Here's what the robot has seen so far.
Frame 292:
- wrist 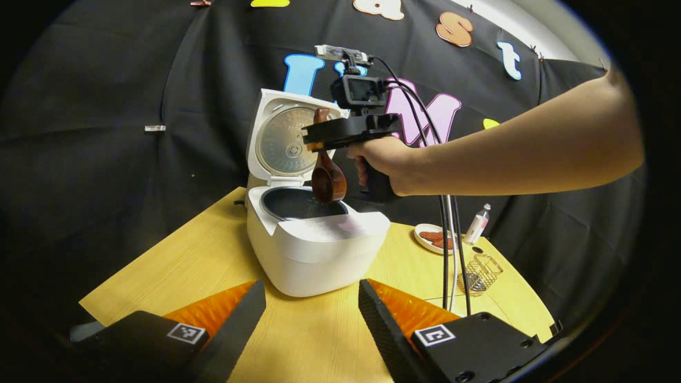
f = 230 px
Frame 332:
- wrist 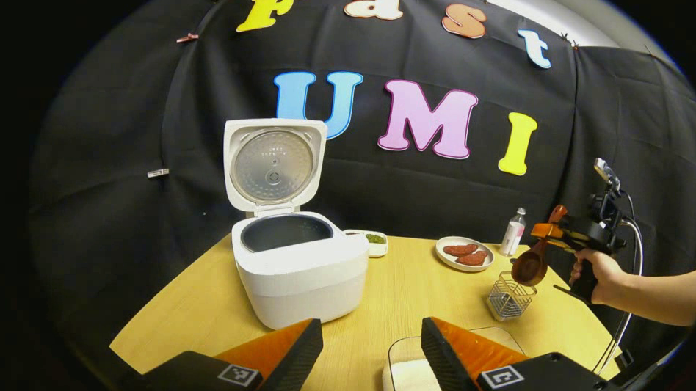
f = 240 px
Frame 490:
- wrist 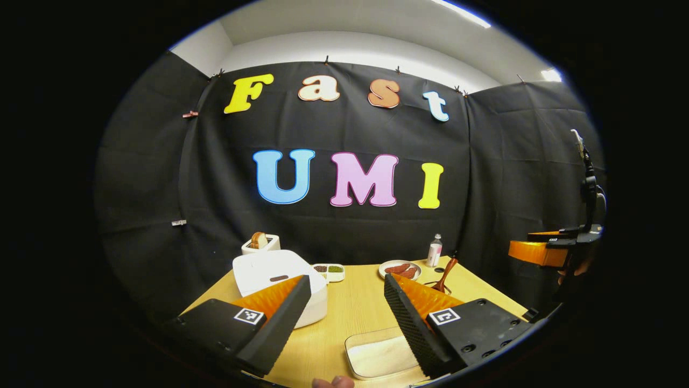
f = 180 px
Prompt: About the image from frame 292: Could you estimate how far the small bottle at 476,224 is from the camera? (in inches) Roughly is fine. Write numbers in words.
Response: thirty inches

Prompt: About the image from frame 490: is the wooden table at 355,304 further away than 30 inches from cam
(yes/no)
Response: no

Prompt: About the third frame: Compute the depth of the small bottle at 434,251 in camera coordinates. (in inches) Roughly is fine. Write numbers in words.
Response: twenty-eight inches

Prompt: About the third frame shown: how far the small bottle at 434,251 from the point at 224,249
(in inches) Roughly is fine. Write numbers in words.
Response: forty-five inches

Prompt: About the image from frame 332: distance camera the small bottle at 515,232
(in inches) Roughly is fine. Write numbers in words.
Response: twenty-five inches

